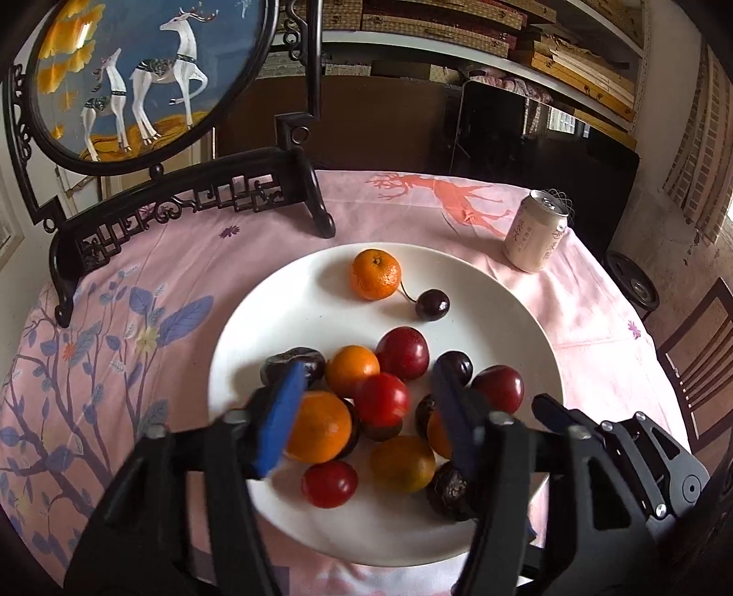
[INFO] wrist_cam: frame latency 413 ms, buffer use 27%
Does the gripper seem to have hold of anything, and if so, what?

Possibly a small red fruit between its fingers

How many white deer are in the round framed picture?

Two

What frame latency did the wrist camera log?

The log gives a frame latency of 413 ms.

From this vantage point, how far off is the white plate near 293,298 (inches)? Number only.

9.2

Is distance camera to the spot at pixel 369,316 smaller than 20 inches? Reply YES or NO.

YES

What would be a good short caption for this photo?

Robot gripper over a plate of fruit

